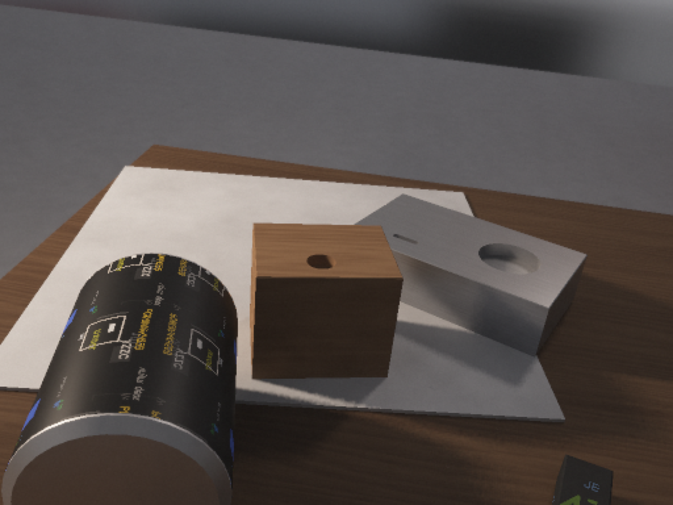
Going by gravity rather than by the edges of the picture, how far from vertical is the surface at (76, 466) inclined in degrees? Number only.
0

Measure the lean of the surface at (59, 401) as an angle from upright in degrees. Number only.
60

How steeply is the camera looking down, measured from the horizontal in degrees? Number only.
29

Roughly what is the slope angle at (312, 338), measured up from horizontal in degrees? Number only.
90

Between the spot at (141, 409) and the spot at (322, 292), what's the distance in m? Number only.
0.13

